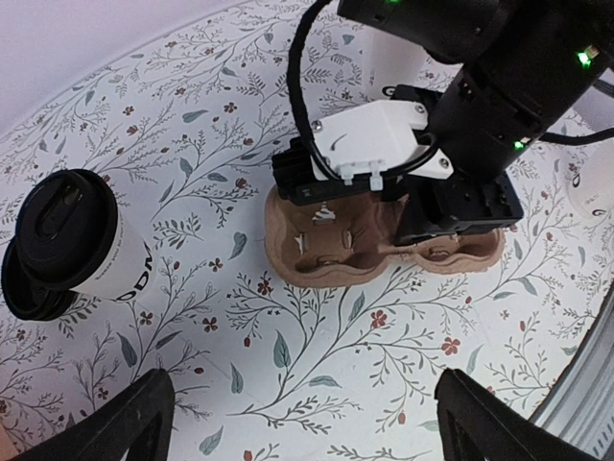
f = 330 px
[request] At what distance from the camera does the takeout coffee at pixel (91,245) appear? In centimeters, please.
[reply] It's roughly 17.5 centimeters from the lens.
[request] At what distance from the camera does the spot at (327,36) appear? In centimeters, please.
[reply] It's roughly 43.4 centimeters from the lens.
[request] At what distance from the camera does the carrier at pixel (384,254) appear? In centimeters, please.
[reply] It's roughly 25.8 centimeters from the lens.
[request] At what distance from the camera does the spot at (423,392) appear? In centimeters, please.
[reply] It's roughly 24.6 centimeters from the lens.
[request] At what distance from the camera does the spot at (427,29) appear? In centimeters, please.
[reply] It's roughly 10.5 centimeters from the lens.
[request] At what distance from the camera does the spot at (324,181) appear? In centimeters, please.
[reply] It's roughly 17.3 centimeters from the lens.
